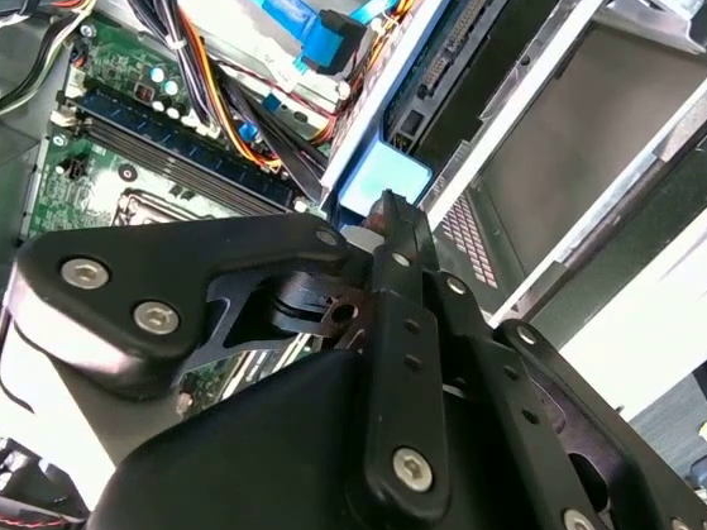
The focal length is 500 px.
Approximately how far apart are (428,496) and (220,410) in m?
0.030

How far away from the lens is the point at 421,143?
16.5 cm

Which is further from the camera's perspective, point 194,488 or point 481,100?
point 481,100

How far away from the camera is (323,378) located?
0.083 metres

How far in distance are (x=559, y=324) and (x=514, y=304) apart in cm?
1.7

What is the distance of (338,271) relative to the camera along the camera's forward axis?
0.376 feet

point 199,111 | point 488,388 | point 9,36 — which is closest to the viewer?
point 488,388

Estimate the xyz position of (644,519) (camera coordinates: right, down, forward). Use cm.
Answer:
(5.0, 4.4, 8.6)

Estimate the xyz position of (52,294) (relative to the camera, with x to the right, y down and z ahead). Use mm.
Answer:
(-41, 4, 69)

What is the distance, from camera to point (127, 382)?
70 mm

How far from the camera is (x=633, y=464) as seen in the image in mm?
94

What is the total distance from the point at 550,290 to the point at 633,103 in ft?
0.294

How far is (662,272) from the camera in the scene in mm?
368

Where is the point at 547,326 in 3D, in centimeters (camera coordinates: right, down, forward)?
(6.9, 2.2, 17.8)

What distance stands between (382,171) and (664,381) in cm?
39.0

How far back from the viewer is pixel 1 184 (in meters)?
0.300

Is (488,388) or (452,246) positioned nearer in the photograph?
(488,388)

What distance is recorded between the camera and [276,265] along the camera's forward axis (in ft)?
0.336

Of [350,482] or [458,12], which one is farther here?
[458,12]

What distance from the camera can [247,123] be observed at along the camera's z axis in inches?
10.41

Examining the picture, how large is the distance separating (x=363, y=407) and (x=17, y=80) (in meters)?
0.327

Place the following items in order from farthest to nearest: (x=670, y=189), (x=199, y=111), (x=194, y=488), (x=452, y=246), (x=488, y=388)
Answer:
(x=199, y=111)
(x=452, y=246)
(x=670, y=189)
(x=488, y=388)
(x=194, y=488)

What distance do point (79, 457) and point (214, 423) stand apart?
2.0 cm
